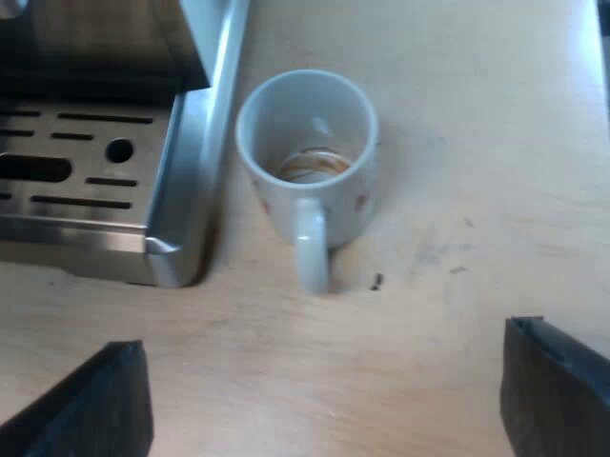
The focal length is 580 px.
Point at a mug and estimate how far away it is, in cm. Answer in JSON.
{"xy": [306, 130], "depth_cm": 39.5}
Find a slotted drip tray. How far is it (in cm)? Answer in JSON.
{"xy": [81, 162], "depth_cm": 38.1}
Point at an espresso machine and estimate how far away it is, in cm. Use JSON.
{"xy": [117, 88], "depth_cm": 40.4}
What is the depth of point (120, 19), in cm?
35.9
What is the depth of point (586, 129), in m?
0.435
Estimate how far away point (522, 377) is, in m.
0.100
